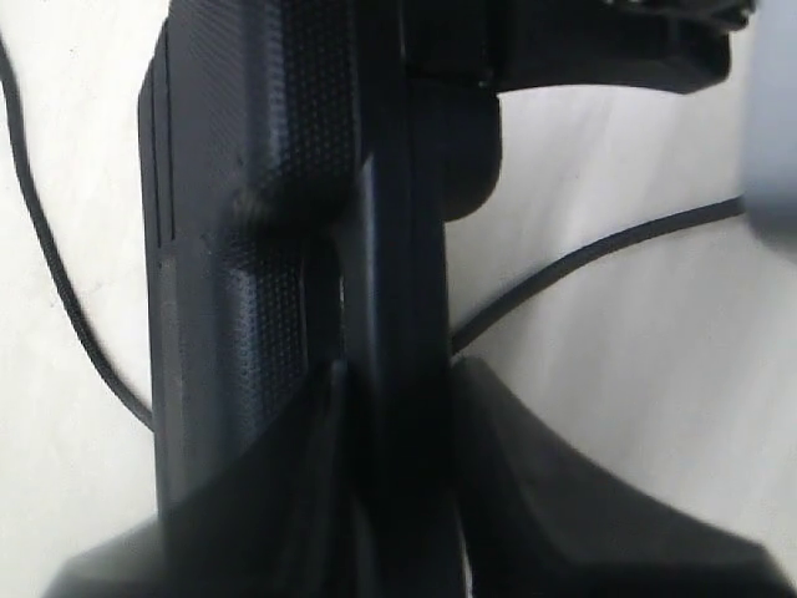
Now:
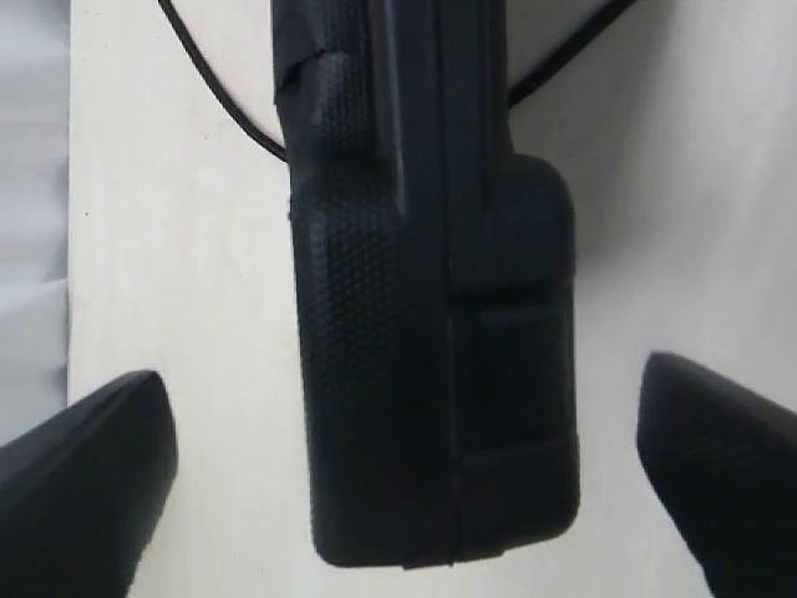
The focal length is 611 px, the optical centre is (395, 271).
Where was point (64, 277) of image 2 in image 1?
out of view
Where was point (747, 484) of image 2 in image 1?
on the gripper
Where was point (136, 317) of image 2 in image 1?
out of view
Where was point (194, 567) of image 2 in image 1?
out of view
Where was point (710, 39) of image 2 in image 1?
[566, 332]
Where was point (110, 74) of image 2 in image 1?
out of view
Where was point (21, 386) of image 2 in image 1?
out of view
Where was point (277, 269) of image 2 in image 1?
[113, 478]
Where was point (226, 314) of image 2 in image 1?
[41, 521]
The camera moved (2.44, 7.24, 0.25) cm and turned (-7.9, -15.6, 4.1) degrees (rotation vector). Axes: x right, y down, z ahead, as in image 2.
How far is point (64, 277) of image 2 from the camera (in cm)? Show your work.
Same point in image 1: out of view, so can't triangulate
Estimated depth ≈ 49.6 cm
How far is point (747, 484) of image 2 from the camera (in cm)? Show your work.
Same point in image 1: it moves with the camera, so can't triangulate
Estimated depth ≈ 8.5 cm
